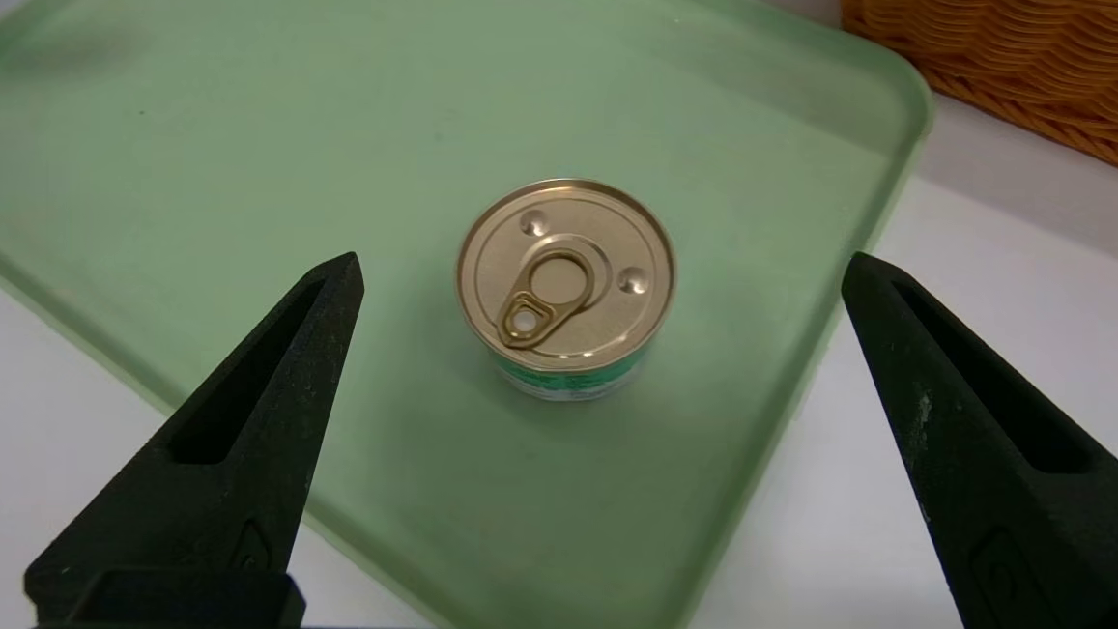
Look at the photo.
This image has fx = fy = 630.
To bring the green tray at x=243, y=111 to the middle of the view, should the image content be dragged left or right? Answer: right
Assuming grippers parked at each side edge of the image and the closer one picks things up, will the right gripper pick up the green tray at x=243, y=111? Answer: no
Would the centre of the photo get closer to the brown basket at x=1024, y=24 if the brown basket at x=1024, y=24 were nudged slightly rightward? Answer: no
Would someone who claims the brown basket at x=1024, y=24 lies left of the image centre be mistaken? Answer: yes
